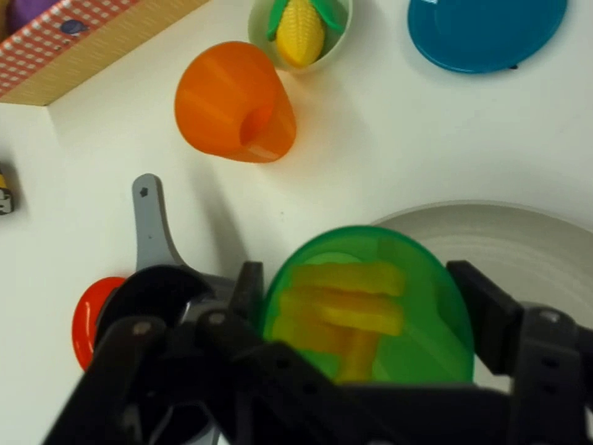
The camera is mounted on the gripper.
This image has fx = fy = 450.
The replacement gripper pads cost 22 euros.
Q: How far is pixel <103, 285> beyond the plate at <522, 241> as seen from the camera? Roughly is fine. Write numbers in words.
A: Nine centimetres
Q: What is the Euclidean distance between the spot at <54, 68> and the corn bowl at <300, 37>? Roughly is fine. Write numbers in words.
A: Twenty-three centimetres
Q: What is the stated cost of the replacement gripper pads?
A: The stated cost of the replacement gripper pads is 22 euros.
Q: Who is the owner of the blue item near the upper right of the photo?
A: The photo does not indicate who owns the blue item.
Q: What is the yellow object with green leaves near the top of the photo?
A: It is a toy ear of corn.
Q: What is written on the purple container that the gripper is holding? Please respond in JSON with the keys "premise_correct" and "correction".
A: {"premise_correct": false, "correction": "The container held by the gripper is green, not purple."}
